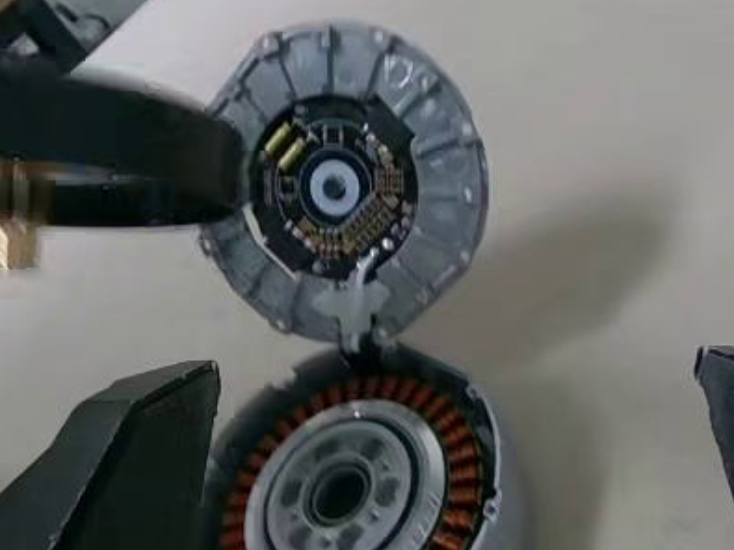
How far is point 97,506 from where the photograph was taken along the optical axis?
66 millimetres

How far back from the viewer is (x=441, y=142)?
0.205m

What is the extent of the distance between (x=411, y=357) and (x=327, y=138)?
6.7 cm

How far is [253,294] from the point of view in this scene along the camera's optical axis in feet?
0.720

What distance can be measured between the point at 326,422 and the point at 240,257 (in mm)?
56

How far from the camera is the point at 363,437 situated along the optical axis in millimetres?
194

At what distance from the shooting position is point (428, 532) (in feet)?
0.546

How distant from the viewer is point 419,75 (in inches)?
8.01

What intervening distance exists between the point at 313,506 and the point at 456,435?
0.041 m

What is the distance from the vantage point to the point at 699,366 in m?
0.109

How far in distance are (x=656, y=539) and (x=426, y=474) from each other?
5.6 centimetres

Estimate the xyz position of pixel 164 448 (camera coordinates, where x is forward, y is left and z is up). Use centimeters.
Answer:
(8.2, 2.3, -1.9)

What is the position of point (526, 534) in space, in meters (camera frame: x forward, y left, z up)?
(0.178, -0.039, -0.063)

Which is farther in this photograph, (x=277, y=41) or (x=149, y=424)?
(x=277, y=41)

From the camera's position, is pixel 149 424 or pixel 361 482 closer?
pixel 149 424

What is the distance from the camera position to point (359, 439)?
0.636 ft

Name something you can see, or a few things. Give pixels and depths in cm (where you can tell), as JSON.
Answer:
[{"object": "motor housing", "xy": [355, 515], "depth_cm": 18.0}, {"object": "grey round lid", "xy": [348, 186], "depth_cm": 21.4}, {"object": "black rotor", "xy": [13, 140]}]

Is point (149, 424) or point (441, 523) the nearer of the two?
point (149, 424)
